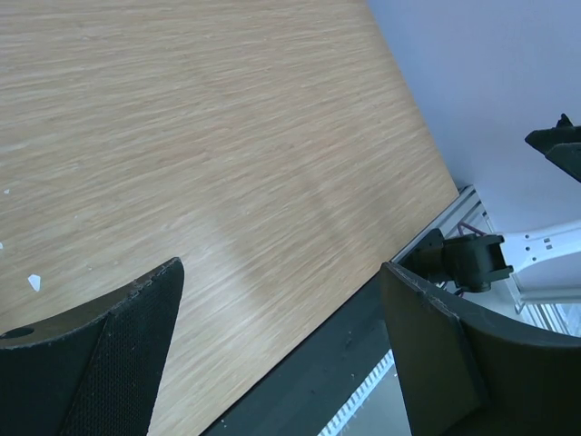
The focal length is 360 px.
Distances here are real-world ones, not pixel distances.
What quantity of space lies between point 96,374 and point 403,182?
674mm

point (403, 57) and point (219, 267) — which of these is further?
point (403, 57)

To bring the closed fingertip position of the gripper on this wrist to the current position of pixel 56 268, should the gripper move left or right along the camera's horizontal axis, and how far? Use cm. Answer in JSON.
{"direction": "left", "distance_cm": 22.5}

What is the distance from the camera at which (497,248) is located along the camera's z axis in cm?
52.6

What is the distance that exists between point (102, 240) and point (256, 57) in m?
0.356

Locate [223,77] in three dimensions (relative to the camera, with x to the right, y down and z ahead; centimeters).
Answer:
(-9.6, -20.3, 50.6)

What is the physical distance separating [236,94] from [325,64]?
8.42 inches

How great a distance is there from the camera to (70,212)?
0.361 m

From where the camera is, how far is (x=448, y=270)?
576 millimetres

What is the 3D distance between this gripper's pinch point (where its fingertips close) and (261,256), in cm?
33.1

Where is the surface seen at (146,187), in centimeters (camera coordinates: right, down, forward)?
(-16.7, -3.7, 41.0)

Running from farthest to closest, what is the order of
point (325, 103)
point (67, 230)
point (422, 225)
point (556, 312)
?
point (556, 312), point (422, 225), point (325, 103), point (67, 230)

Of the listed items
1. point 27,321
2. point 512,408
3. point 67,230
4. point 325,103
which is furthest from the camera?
point 325,103

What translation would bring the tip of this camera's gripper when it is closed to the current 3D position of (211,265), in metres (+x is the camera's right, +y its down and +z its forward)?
(-0.094, 0.037, 0.284)

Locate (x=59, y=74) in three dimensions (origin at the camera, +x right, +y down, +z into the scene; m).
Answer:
(-0.253, -0.159, 0.384)

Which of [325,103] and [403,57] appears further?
[403,57]

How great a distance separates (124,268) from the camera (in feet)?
1.241

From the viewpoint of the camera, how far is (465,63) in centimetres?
73.7

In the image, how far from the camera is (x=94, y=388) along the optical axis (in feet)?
0.252

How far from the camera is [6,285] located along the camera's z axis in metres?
0.320

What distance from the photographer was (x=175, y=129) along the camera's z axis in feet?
1.467

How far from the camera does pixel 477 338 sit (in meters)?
0.072

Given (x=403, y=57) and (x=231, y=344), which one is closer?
(x=231, y=344)

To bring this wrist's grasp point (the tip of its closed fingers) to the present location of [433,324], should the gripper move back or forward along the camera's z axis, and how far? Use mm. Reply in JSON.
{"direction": "back", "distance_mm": 56}

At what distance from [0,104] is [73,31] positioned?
0.121 metres

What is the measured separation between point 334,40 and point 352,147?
0.217m

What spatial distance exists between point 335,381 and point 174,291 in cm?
42.5
